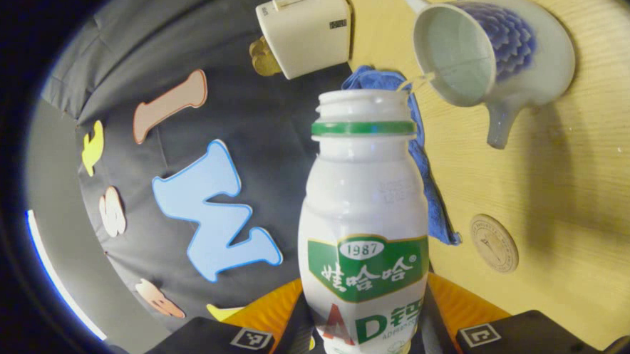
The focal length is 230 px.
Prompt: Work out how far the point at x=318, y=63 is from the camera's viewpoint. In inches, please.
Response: It's roughly 17.7 inches from the lens.

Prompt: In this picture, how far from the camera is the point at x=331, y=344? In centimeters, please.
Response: About 9.3 centimeters from the camera.

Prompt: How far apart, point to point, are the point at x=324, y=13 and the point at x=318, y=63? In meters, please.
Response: Looks like 0.145 meters.

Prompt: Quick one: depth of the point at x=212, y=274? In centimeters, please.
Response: 58.3 centimeters, roughly.

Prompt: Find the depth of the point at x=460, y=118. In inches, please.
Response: Its depth is about 7.8 inches.

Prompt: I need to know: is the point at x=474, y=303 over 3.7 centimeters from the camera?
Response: yes

